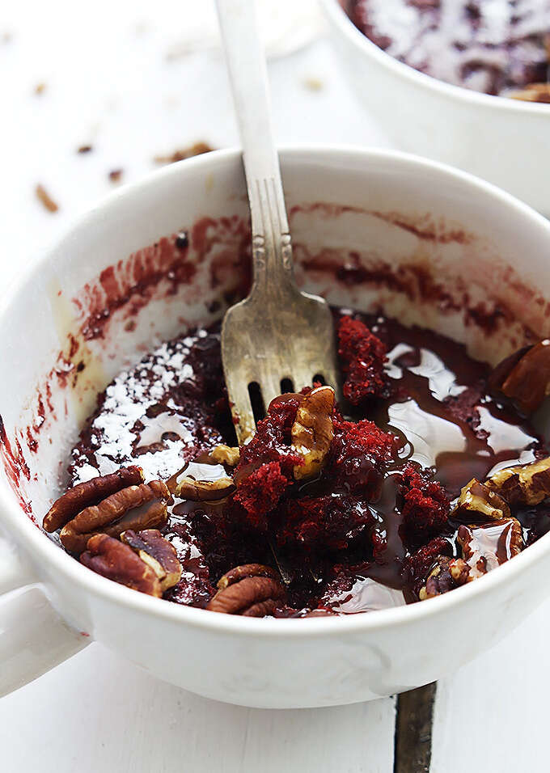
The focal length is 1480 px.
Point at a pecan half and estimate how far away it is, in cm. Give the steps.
Location: (119, 514)
Edge pixels: (60, 538), (169, 494)
Size in pixels = sqrt((169 - 60)^2 + (538 - 494)^2) = 118 px
Real size: about 2.3 cm
Distance from the camera = focal length * real size / size in pixels = 1480 * 2.3 / 118 = 28.8 cm
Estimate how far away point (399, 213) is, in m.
0.336
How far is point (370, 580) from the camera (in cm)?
28.8
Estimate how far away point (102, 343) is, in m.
0.333
